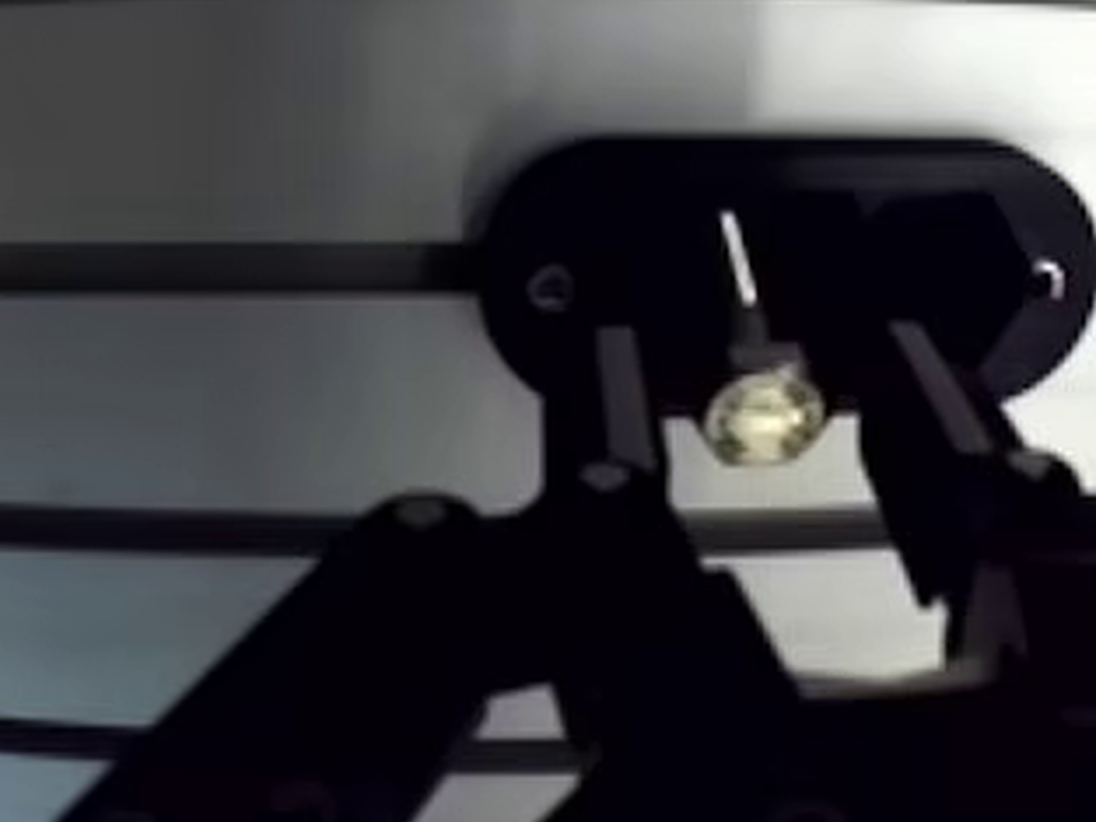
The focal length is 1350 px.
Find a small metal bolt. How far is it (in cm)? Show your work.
Location: (765, 414)
Edges: (705, 414), (824, 414)
Apparent size = 824 - 705 = 119 px
Real size ≈ 1.6 cm
Distance = focal length · real size / apparent size = 1350 · 1.6 / 119 = 18.2 cm
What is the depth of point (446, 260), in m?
0.226
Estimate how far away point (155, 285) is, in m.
0.223
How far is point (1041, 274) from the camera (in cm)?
21.2
